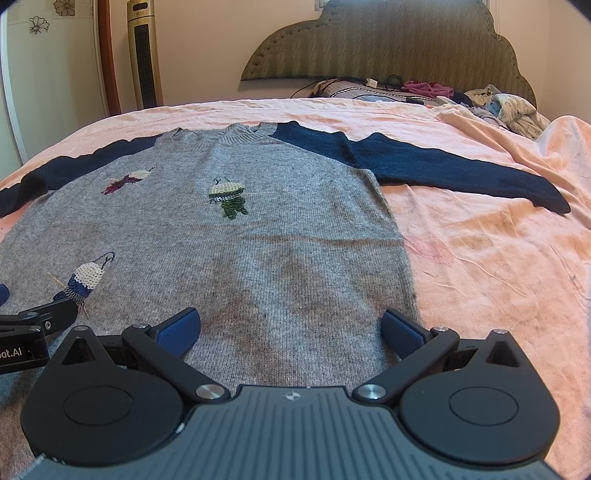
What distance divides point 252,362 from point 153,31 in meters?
1.394

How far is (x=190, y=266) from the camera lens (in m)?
0.172

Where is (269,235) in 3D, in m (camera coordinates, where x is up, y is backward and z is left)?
(0.008, -0.196, 0.016)

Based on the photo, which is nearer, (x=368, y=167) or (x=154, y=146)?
(x=368, y=167)

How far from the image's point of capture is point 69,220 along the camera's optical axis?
0.708 ft

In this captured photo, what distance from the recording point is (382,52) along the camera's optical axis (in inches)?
43.85

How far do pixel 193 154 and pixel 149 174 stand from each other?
6.4 cm

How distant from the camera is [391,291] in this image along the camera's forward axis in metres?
0.157

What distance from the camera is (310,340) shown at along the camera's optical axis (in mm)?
134

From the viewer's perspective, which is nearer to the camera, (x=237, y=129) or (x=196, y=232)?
(x=196, y=232)

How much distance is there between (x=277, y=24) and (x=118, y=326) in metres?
1.441

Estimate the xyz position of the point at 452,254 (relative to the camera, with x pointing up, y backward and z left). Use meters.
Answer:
(-0.006, -0.181, -0.120)

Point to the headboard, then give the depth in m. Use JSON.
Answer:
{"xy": [369, 44], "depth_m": 1.088}

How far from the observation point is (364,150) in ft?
1.009

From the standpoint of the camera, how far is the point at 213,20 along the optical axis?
0.966 metres

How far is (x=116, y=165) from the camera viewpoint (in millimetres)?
311

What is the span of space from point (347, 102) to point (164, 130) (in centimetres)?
43.0

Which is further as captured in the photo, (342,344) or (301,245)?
(301,245)
